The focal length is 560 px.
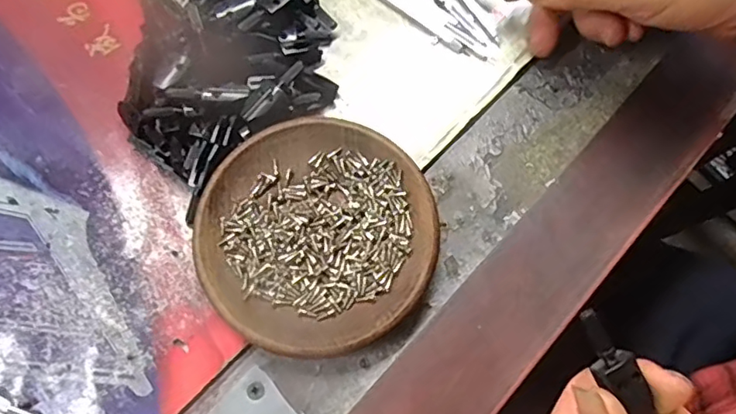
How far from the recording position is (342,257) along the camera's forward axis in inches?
10.85

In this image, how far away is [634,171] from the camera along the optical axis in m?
0.298

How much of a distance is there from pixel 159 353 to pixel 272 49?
166 millimetres

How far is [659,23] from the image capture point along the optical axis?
25.5 centimetres

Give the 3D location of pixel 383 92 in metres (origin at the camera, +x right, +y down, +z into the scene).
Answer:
(0.008, -0.064, 0.311)

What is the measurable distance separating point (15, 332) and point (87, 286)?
40 millimetres

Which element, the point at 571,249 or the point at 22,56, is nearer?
the point at 571,249

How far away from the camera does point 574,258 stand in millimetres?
282

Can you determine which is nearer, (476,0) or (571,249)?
(571,249)

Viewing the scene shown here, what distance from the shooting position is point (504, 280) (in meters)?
0.279

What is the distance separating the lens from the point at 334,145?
0.949 ft

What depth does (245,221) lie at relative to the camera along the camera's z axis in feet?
0.914

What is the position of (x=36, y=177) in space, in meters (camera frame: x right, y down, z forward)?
(-0.173, -0.015, 0.293)

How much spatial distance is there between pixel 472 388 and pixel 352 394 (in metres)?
0.056

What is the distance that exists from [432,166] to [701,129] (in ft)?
0.485

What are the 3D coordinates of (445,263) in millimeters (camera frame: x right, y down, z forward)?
(39, 28, 283)

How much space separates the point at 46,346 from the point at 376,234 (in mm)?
167

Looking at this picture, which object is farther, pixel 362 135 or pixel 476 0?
pixel 476 0

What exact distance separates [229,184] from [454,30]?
15.2 centimetres

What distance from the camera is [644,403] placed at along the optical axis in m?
0.189

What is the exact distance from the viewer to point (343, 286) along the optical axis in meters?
0.270
